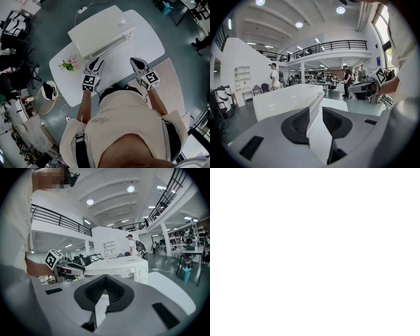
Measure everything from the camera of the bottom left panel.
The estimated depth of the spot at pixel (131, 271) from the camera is 0.2 meters.
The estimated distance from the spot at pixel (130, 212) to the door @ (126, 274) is 8.2 meters.
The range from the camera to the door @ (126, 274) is 0.2 meters.
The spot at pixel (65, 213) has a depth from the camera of 2.4 meters.
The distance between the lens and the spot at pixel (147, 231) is 4.1 meters.
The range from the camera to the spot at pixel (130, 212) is 5.3 meters.
